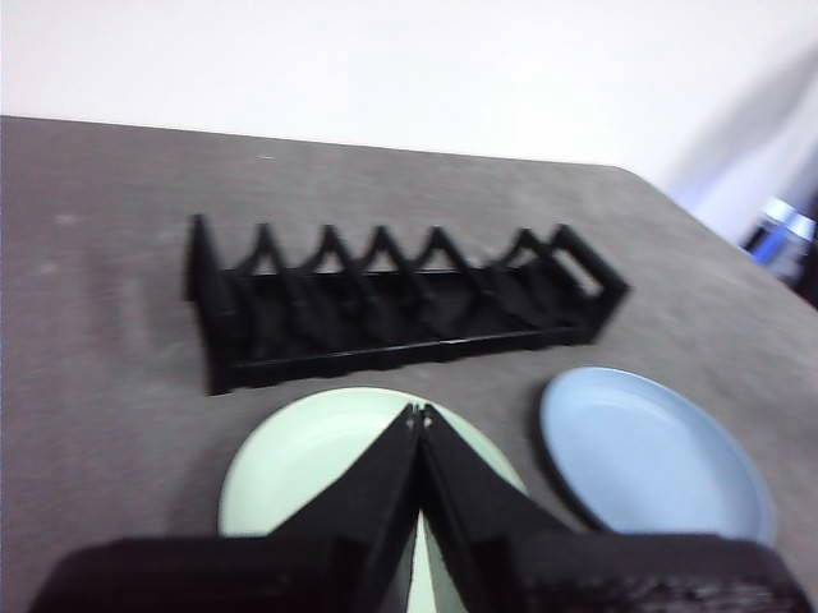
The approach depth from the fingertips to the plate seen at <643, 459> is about 31.1 centimetres.
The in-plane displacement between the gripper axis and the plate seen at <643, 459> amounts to 19.5 centimetres to the right and 22.8 centimetres down.
